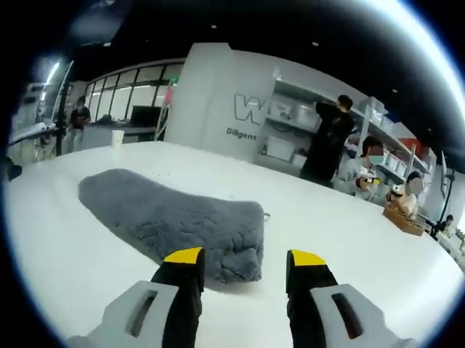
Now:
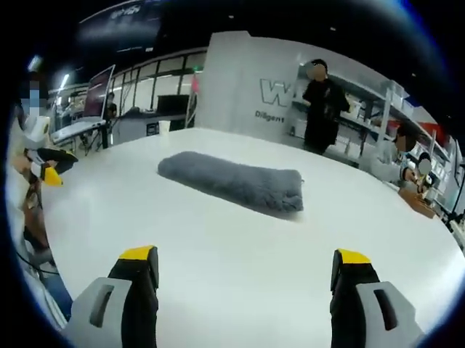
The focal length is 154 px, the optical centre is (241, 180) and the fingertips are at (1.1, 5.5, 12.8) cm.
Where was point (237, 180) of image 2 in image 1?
[155, 219]
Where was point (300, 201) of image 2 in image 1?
[252, 266]
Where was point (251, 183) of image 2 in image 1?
[175, 225]
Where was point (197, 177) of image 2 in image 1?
[108, 209]
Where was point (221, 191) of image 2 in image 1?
[131, 235]
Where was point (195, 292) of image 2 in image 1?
out of view
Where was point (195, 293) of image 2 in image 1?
out of view
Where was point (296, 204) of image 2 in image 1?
[245, 273]
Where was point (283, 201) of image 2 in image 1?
[223, 266]
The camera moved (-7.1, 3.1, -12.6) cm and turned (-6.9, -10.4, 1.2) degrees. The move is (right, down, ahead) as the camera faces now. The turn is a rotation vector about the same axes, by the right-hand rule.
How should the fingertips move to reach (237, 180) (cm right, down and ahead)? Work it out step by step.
In image 1: (155, 219)
Lens distortion: too large to triangulate
Estimated depth: about 34.2 cm
Right of the camera = (x - centre x) * depth / focal length = (237 - 241) * 34.2 / 154 = -0.9 cm
Down from the camera = (y - centre y) * depth / focal length = (180 - 180) * 34.2 / 154 = 0.0 cm
Offset = (right, down, depth) - fingertips = (-0.9, 0.0, 34.2) - (1.1, 5.5, 12.8) = (-2.0, -5.5, 21.4) cm
If I closed now, would that point be between the fingertips? no
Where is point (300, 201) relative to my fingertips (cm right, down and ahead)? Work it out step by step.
In image 1: (252, 266)
Lens distortion: too large to triangulate
Estimated depth: about 29.8 cm
Right of the camera: about 12.1 cm
Down from the camera: about 4.3 cm
Offset = (right, down, depth) - fingertips = (12.1, 4.3, 29.8) - (1.1, 5.5, 12.8) = (11.0, -1.2, 17.0) cm
If I closed now, would that point be between the fingertips? no
